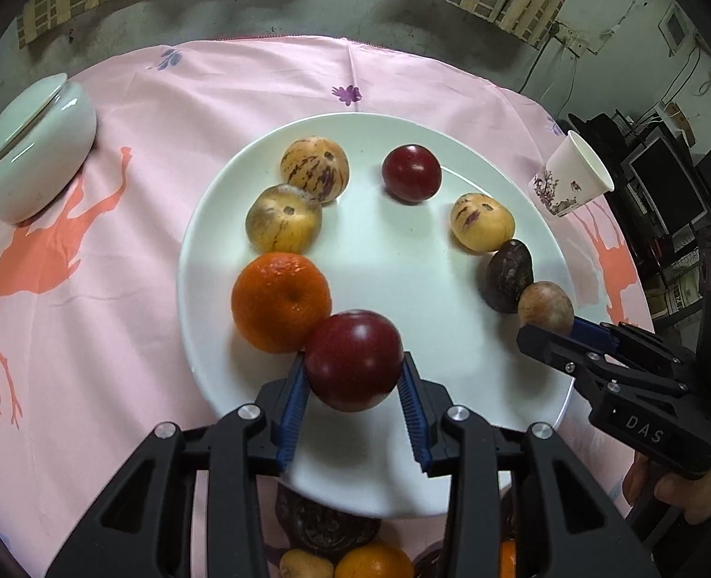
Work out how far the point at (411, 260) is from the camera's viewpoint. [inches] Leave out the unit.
7.1
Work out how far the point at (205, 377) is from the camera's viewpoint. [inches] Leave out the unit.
3.9
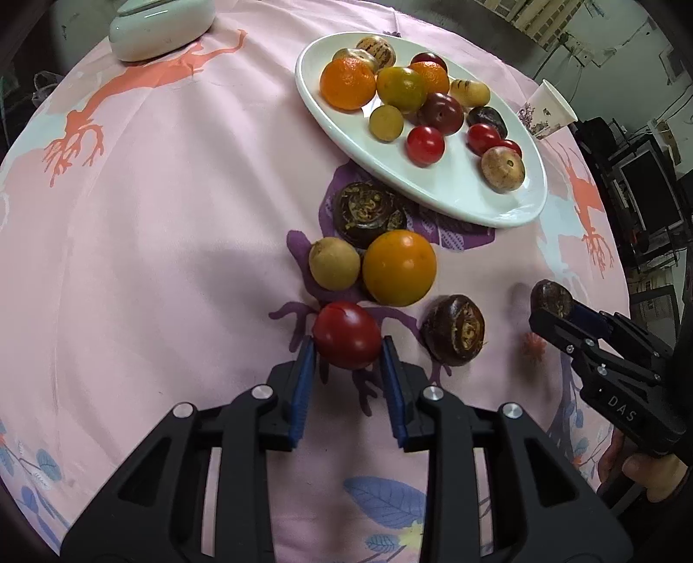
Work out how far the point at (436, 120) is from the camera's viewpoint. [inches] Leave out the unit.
7.1
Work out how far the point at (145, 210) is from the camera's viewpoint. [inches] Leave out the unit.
5.0
